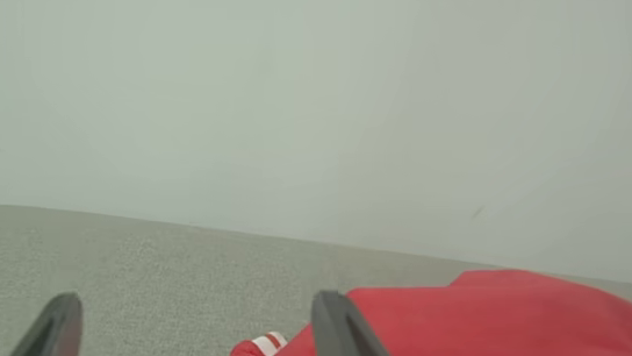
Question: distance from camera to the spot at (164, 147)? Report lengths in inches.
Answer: approx. 25.4 inches

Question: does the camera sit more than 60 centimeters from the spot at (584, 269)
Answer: yes

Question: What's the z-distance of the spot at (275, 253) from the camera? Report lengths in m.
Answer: approx. 0.461 meters

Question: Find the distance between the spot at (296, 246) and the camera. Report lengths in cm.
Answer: approx. 48.4 centimeters

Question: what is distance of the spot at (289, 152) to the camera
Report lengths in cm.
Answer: approx. 66.4 centimeters

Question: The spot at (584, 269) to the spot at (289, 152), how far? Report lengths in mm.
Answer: approx. 379 millimeters

